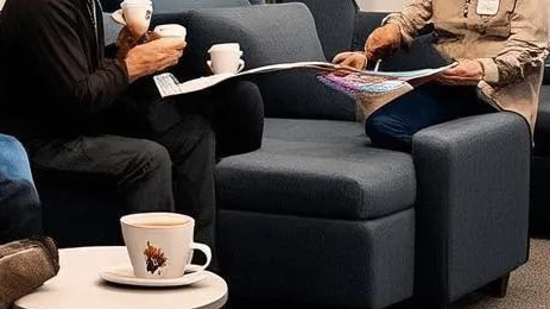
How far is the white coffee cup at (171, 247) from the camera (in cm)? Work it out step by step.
Edges: (126, 247), (210, 247)
Physical span: about 16.6 cm
Span in the image = 210 - 126 = 84 px
Focal length: about 1670 px
Distance = focal length * physical span / span in the image = 1670 * 16.6 / 84 = 330.0 cm
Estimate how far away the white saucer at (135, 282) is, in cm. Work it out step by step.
Edges: (97, 277), (204, 280)
Physical span: about 21.3 cm
Span in the image = sqrt((204 - 97)^2 + (280 - 277)^2) = 107 px
Distance = focal length * physical span / span in the image = 1670 * 21.3 / 107 = 332.4 cm
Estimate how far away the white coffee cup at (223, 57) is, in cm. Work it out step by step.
Edges: (207, 62), (244, 62)
Physical span: about 10.7 cm
Span in the image = 244 - 207 = 37 px
Distance = focal length * physical span / span in the image = 1670 * 10.7 / 37 = 482.9 cm
